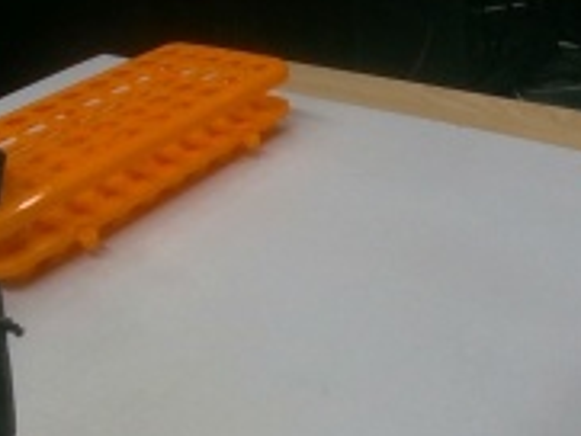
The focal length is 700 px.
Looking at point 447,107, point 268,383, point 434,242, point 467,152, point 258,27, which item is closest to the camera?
point 268,383

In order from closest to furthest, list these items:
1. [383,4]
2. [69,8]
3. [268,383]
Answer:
1. [268,383]
2. [69,8]
3. [383,4]

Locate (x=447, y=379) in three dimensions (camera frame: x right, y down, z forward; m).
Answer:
(0.064, 0.066, 0.281)

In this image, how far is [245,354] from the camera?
1.011ft

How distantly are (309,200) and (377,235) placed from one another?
0.185ft

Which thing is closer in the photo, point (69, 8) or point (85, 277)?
point (85, 277)

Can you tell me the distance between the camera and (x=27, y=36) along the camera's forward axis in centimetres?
129.8

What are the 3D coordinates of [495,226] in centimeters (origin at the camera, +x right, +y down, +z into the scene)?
(10.8, 0.5, 37.1)

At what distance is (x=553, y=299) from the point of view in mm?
316

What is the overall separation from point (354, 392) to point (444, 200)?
6.09 inches

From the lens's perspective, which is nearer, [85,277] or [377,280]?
[377,280]

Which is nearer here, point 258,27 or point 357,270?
point 357,270

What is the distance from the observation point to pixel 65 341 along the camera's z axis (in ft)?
1.089

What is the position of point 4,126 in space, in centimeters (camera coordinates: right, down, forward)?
(-18.4, -5.8, 45.1)

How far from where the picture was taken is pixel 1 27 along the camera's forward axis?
124.4 centimetres

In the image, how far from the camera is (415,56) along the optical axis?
64.22 inches

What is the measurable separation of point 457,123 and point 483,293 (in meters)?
0.230

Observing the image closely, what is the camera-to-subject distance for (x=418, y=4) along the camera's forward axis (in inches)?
61.85

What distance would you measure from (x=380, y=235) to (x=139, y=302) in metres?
0.132

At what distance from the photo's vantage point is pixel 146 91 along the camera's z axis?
474 mm

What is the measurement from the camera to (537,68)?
6.760 feet

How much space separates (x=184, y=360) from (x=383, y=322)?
9.2cm

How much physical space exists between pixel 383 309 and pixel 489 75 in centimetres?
168.2
